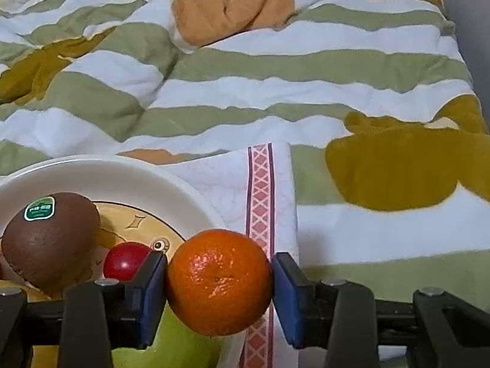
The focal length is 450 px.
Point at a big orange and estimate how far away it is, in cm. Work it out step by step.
Pixel: (218, 275)
Edges: (219, 229), (219, 336)
Size in pixels = 336 - 229 = 107 px
True size ≈ 3.2 cm
Distance from the camera = focal length * true size / size in pixels = 450 * 3.2 / 107 = 13.5 cm
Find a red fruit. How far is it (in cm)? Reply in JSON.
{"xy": [124, 259], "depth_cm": 23.7}
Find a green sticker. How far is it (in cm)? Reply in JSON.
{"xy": [44, 207], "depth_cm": 24.3}
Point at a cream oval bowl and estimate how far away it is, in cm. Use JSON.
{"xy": [117, 180], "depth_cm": 28.3}
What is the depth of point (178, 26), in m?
0.718
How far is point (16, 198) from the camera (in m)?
0.279
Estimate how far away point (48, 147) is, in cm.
55.2
